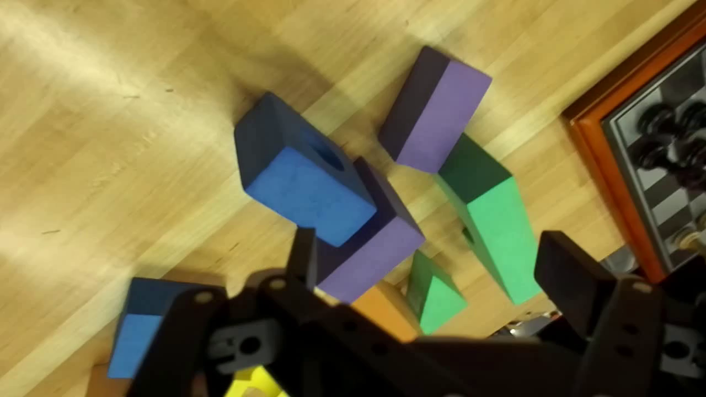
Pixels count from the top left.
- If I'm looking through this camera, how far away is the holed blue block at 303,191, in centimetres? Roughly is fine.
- I'd say 22 cm.
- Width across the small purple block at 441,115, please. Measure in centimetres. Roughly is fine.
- Maybe 5 cm.
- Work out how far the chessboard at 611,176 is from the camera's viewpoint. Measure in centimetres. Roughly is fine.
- It's 40 cm away.
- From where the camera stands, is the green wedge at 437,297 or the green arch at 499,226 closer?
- The nearer one is the green arch.
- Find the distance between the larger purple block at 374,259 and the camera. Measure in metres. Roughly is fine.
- The larger purple block at 374,259 sits about 0.27 m away.
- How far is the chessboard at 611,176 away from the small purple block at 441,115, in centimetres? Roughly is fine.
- My estimate is 24 cm.
